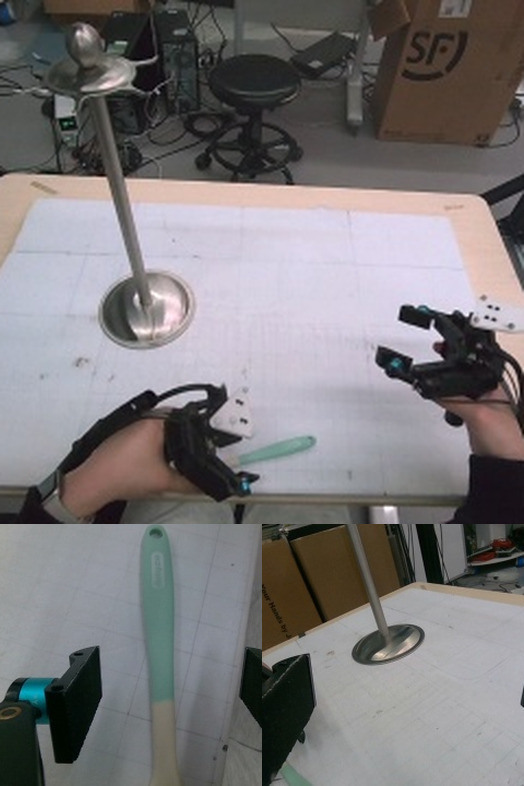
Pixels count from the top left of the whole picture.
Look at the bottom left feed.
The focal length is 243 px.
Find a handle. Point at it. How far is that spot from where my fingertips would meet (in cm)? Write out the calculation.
Where the fingertips would meet: pixel (169, 668), depth: about 11.4 cm
Handle: pixel (158, 630), depth: about 13.3 cm
Ahead = object depth - fingertip depth = 13.3 - 11.4 = 1.9 cm
Right of the fingertips: about -0.4 cm
Down from the fingertips: about -1.9 cm
Distance = sqrt(ahead^2 + right^2 + down^2) = sqrt(1.9^2 + (-0.4)^2 + (-1.9)^2) = 2.7 cm
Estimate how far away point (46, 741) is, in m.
0.099
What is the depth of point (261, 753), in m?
0.197
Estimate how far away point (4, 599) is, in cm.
13.5
